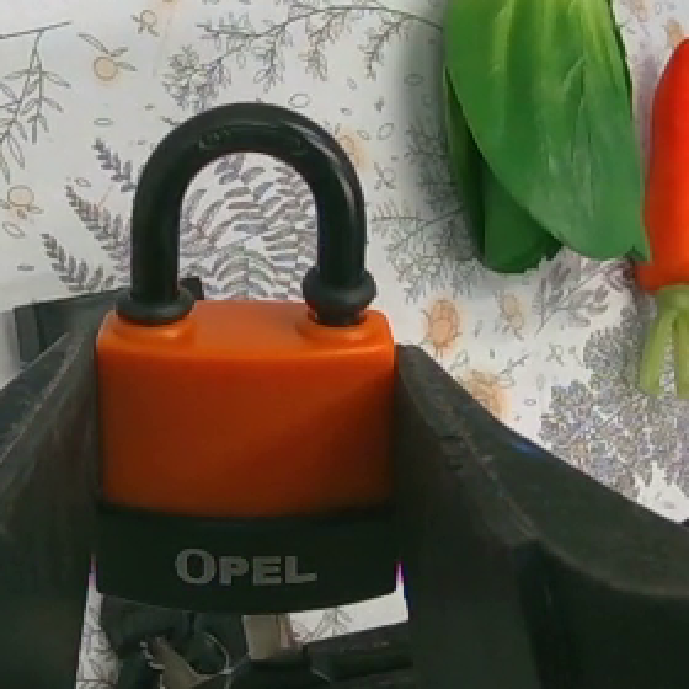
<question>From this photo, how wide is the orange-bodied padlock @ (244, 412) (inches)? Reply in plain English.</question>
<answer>The orange-bodied padlock @ (244, 412) has a width of 1.6 inches.</answer>
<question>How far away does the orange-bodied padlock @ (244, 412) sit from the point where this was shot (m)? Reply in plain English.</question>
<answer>Relative to the camera, the orange-bodied padlock @ (244, 412) sits at a depth of 0.130 meters.</answer>
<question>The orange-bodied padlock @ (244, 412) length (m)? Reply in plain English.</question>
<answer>Measured end to end, the orange-bodied padlock @ (244, 412) is approximately 0.071 meters.</answer>
